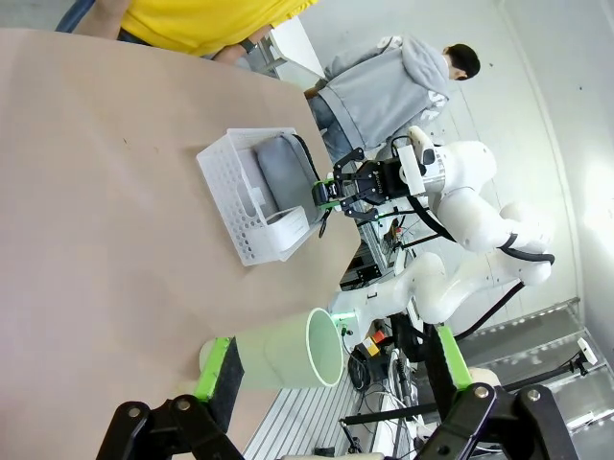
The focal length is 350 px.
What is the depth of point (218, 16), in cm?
53.5
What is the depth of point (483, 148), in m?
0.570
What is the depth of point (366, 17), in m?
3.039
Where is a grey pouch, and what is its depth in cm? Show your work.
Location: (284, 158)
Edges: (275, 137), (310, 225)
Size in the image = √((310 − 275)² + (225 − 137)²) = 95 px
Actual size ≈ 19.0 cm
Distance = focal length × actual size / size in the image = 350 × 19.0 / 95 = 70.0 cm
